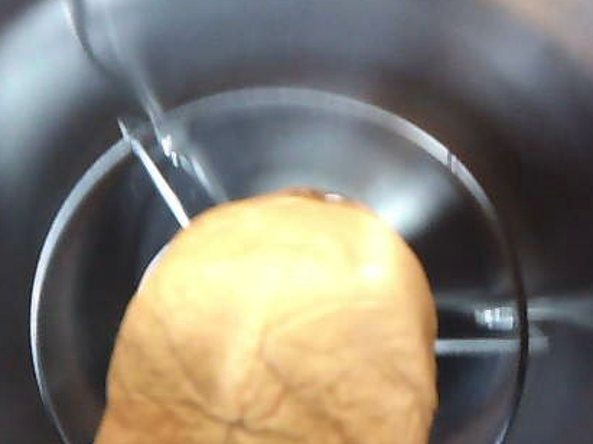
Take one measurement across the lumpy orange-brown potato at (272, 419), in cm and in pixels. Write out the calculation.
Physical size ≈ 4.3 cm
Opposite edges: (101, 419), (432, 419)
Apparent size = 432 − 101 = 331 px
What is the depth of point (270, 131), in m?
0.14
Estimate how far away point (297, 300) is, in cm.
7.6
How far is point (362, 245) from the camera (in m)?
0.08
